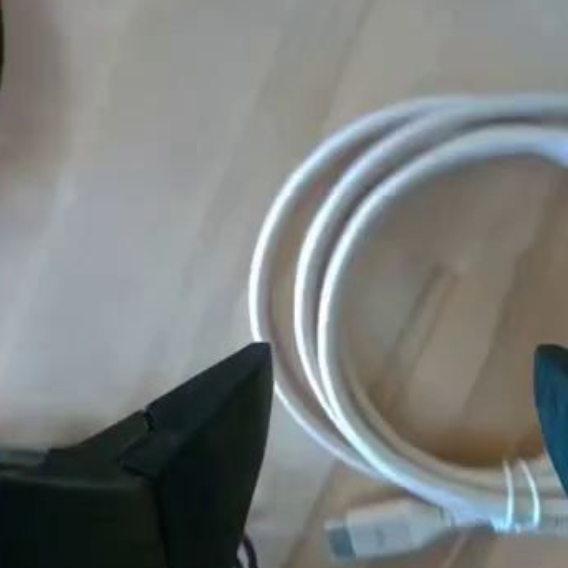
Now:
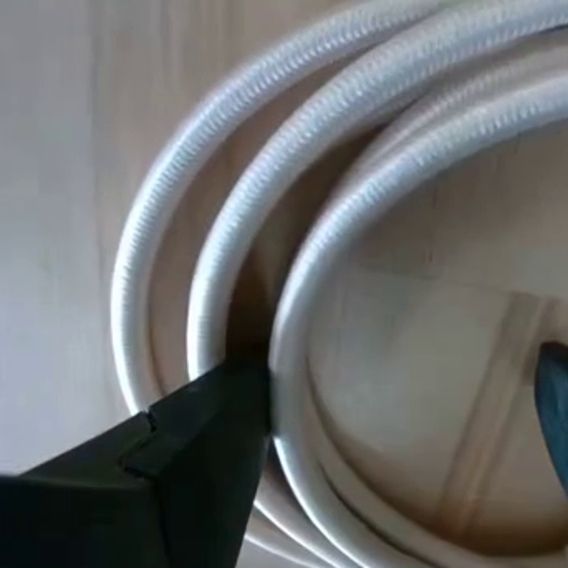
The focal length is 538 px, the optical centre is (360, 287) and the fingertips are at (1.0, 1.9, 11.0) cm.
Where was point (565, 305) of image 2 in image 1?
[461, 277]
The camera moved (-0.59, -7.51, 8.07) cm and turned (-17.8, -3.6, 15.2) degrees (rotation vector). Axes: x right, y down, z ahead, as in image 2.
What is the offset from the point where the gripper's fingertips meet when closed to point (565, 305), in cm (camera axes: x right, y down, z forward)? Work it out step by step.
In image 1: (461, 277)
Lens distortion: small
With the camera's turn undone = (461, 277) rotated by (17.8, 3.6, -15.2) degrees = (474, 70)
Parallax in y = 70 − 305 = -235 px
Pixels from centre = 70 − 287 = -217 px
Depth = (focal length × move down − pixels from centre × move ahead) ÷ parallax = (538 × (-7.51) − (-217) × 8.07) ÷ (-235) = (-4040.38 − (-1751.19)) ÷ (-235) = -2289.19 ÷ (-235) = 9.7 cm
Right of the camera = (x − centre x) × depth ÷ focal length = (565 − 360) × 9.7 ÷ 538 = 3.7 cm
Down from the camera = (y − centre y) × depth ÷ focal length = (305 − 287) × 9.7 ÷ 538 = 0.3 cm
Offset = (right, down, depth) − fingertips = (3.7, 0.3, 9.7) − (1.0, 1.9, 11.0) = (2.7, -1.6, -1.3) cm
Between the fingers? no
